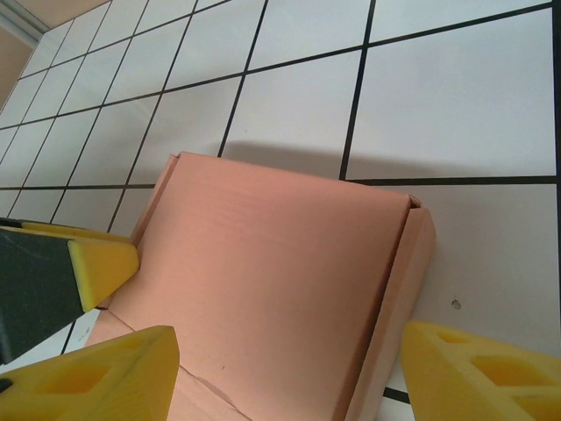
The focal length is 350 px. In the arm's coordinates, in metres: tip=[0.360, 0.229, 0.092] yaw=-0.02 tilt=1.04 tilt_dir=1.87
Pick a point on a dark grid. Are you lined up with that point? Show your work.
Dark grid: pixel (392, 394)
Spot straight below the gripper: (340, 355)
Gap right in the picture ≈ 0.006 m
Gap up in the picture ≈ -0.012 m
Picture right, in the arm's axes = (cos(yaw), sin(yaw)) = (cos(-0.02), sin(-0.02)) = (1.000, -0.020)
Picture up, in the arm's axes = (-sin(yaw), cos(yaw)) = (0.020, 1.000)
Move = gap right · picture right + gap up · picture up = 0.006 · (1.000, -0.020) + (-0.012) · (0.020, 1.000) = (0.006, -0.012) m
Goal = tip + move = (0.360, 0.229) + (0.006, -0.012) = (0.366, 0.217) m
Length of the move = √(0.006² + (-0.012)²) = 0.013 m
Lined up (within 0.02 m)? 0.013 < 0.02, so yes
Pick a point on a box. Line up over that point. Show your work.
Box: pixel (283, 275)
Spot straight below the gripper: (340, 355)
Gap right in the picture ≈ -0.022 m
Gap up in the picture ≈ 0.033 m
Picture right, in the arm's axes = (cos(yaw), sin(yaw)) = (cos(-0.02), sin(-0.02)) = (1.000, -0.020)
Picture up, in the arm's axes = (-sin(yaw), cos(yaw)) = (0.020, 1.000)
Move = gap right · picture right + gap up · picture up = -0.022 · (1.000, -0.020) + 0.033 · (0.020, 1.000) = (-0.021, 0.033) m
Goal = tip + move = (0.360, 0.229) + (-0.021, 0.033) = (0.339, 0.262) m
Length of the move = √((-0.021)² + 0.033²) = 0.039 m
Lined up to begin with (within 0.02 m)? 0.039 ≥ 0.02, so no
